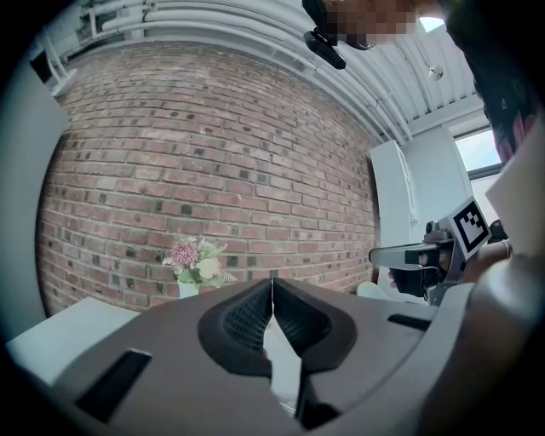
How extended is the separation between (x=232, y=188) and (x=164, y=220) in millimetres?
284

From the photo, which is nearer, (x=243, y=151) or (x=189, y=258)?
(x=189, y=258)

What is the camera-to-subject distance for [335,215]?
75.2 centimetres

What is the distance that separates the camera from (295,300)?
7.1 centimetres

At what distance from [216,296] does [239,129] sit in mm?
683

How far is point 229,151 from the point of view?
0.515 meters

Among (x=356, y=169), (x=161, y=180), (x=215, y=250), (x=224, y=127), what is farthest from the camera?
(x=356, y=169)

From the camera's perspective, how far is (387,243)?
0.803m

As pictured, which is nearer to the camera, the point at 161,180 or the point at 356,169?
the point at 161,180

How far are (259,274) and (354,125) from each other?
1759 millimetres

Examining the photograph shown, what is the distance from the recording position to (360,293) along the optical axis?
25.72 inches

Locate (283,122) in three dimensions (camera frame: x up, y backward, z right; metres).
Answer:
(0.564, -0.675, 0.076)

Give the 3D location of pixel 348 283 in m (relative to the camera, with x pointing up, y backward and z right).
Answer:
(-0.480, -0.752, 0.538)

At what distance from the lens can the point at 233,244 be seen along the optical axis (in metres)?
0.480

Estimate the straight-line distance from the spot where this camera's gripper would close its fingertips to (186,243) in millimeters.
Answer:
259

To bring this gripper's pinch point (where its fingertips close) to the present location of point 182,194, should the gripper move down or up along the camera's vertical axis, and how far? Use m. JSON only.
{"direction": "up", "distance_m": 0.130}

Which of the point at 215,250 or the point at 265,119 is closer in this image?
the point at 215,250

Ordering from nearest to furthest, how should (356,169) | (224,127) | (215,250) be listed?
(215,250), (224,127), (356,169)

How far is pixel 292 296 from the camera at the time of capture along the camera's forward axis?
7.4 cm

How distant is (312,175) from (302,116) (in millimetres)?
477

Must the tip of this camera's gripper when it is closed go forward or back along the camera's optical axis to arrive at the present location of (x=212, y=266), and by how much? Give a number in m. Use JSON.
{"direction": "forward", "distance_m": 0.158}

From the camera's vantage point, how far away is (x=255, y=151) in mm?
567

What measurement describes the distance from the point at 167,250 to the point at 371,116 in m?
2.407

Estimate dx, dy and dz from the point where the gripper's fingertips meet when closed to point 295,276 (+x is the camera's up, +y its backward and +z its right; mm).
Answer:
(-242, -468, 106)

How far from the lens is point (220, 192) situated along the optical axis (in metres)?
0.481

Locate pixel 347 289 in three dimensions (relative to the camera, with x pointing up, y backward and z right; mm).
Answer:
(-512, -739, 521)

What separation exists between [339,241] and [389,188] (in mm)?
697
